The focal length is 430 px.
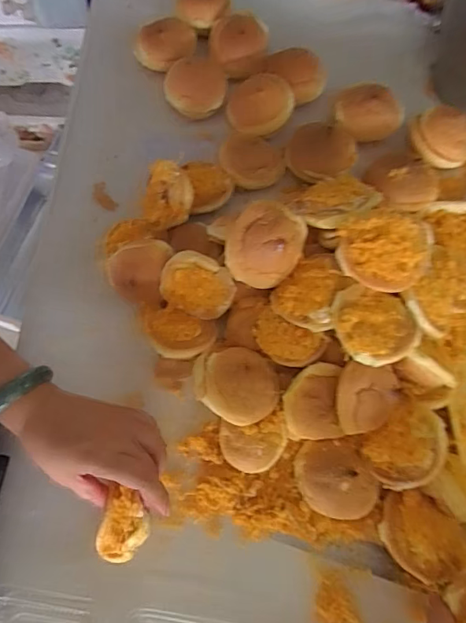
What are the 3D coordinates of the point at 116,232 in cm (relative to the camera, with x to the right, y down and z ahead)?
(-14.1, -9.5, 50.3)

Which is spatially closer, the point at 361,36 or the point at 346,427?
the point at 346,427

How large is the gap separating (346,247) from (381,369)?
11.5cm

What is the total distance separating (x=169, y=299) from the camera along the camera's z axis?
18.46 inches

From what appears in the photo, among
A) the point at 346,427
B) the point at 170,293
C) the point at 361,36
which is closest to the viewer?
the point at 346,427

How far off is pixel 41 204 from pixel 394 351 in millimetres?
1505

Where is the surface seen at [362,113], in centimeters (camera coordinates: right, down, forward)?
(16.7, -25.8, 55.8)

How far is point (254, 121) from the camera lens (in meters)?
0.56

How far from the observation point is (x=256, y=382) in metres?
0.42

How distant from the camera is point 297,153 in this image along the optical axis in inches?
21.83

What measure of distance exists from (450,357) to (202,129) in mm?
418

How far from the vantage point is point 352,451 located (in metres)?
0.44

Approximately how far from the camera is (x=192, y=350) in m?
0.43

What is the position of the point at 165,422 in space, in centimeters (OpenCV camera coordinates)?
(-7.3, 11.7, 46.1)

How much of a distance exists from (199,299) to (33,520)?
0.28m

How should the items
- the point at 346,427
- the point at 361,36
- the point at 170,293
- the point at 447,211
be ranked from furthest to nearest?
the point at 361,36 > the point at 447,211 > the point at 170,293 > the point at 346,427

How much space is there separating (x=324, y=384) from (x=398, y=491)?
118 mm

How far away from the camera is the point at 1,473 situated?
388 mm

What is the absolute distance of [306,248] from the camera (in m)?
0.49

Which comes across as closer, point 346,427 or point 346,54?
point 346,427

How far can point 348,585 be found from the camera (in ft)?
1.41
